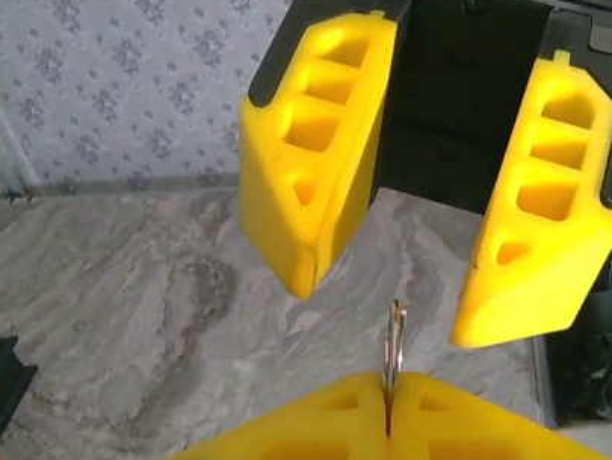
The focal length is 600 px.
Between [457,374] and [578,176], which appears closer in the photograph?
[578,176]

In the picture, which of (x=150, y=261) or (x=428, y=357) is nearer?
(x=428, y=357)

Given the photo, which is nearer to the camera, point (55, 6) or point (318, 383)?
point (318, 383)

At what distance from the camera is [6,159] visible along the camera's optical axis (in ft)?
3.029

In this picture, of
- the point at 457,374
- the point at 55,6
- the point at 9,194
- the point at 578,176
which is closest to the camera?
the point at 578,176

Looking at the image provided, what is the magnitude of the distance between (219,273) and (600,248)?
56.2 cm

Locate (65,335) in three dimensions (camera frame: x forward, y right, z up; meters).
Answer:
(0.621, -0.234, -0.102)

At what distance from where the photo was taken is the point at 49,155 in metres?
0.922

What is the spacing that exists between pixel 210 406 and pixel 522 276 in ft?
1.459

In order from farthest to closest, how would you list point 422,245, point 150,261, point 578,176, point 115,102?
point 115,102 → point 150,261 → point 422,245 → point 578,176

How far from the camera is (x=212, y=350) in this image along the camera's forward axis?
560mm

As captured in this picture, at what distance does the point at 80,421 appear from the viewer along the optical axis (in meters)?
0.528

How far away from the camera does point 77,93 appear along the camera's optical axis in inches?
33.24

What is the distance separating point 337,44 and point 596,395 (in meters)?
0.385

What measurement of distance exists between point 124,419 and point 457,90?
1.480ft

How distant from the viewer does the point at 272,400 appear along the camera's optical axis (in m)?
0.499

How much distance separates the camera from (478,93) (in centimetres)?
15.5

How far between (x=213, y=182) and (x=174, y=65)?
17.8cm

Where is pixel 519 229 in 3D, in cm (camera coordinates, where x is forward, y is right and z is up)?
(10.5, 3.9, 0.0)

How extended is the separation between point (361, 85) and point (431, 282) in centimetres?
46.2

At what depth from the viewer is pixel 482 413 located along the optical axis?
75 mm

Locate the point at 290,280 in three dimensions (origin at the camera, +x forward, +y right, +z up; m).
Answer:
(0.113, -0.003, -0.009)

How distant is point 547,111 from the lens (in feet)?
0.407
